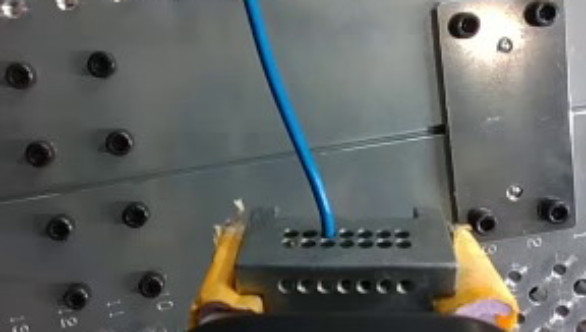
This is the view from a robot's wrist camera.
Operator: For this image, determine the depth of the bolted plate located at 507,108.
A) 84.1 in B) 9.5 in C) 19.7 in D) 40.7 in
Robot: B)
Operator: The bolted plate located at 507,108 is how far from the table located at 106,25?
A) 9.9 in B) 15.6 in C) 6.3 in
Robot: C)
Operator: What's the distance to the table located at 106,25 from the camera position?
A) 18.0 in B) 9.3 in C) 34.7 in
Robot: B)
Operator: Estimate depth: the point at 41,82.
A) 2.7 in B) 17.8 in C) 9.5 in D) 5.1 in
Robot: C)
